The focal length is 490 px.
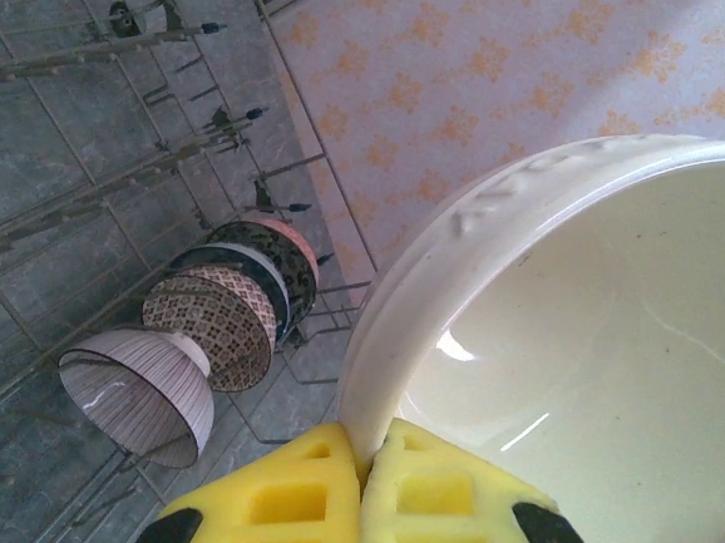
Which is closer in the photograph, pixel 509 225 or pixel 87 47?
pixel 509 225

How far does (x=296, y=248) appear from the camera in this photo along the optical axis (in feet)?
1.450

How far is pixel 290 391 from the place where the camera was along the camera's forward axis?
2.000 ft

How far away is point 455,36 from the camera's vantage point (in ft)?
2.139

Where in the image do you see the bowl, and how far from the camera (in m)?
(571,339), 0.146 m

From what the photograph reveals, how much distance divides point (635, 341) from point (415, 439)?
9.2 cm

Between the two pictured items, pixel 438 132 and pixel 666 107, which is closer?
pixel 666 107

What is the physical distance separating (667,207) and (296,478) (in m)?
0.099

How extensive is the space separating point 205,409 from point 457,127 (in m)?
0.522

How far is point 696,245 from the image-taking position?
11.8cm

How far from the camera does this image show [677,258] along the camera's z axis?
0.404 feet

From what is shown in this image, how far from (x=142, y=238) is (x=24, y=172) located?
0.111 metres

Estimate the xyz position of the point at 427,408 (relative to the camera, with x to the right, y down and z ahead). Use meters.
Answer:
(0.018, 0.037, 0.135)

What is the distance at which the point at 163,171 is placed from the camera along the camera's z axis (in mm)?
502

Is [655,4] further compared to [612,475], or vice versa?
[655,4]

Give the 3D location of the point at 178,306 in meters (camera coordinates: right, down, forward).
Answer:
(-0.144, 0.027, 0.386)

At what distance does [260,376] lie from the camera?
1.341ft

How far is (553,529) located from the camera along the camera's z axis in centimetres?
5.7
